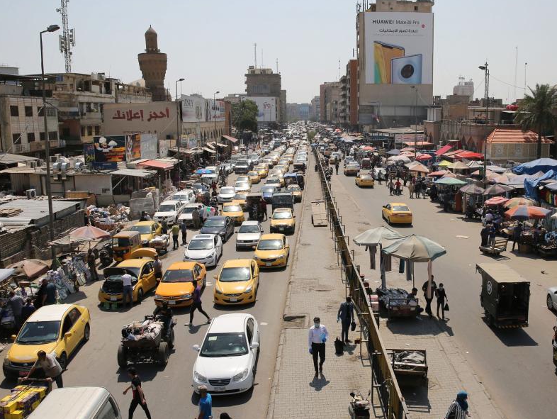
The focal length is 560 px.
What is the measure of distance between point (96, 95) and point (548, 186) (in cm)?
5034

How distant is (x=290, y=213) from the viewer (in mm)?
29774

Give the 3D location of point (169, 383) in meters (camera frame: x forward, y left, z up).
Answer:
(12.03, 2.36, -3.74)

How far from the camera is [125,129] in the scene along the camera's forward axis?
6062 cm

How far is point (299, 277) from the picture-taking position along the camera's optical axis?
19907 millimetres

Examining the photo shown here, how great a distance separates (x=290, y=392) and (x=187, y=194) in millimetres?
26687

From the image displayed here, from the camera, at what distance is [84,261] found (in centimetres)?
2211

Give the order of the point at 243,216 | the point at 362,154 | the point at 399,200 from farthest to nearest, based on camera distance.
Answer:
the point at 362,154, the point at 399,200, the point at 243,216

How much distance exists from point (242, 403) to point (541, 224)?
62.0 ft

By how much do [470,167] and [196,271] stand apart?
27793mm

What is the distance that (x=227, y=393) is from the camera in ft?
36.3

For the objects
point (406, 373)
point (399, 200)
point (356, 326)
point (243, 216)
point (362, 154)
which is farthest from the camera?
point (362, 154)

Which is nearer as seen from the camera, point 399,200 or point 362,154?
point 399,200

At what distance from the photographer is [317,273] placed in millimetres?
20440

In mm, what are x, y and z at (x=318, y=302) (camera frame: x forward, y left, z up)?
(16952, -1223, -2833)

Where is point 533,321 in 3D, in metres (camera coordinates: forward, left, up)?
(15.22, -7.04, -3.10)

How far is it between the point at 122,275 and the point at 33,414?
10670mm

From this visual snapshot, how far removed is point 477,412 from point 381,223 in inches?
817

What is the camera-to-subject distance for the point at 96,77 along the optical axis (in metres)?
68.0

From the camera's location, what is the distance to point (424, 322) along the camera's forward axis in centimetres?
1541

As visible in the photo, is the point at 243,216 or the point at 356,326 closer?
the point at 356,326

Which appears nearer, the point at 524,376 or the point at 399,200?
the point at 524,376

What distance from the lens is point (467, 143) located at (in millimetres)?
53196
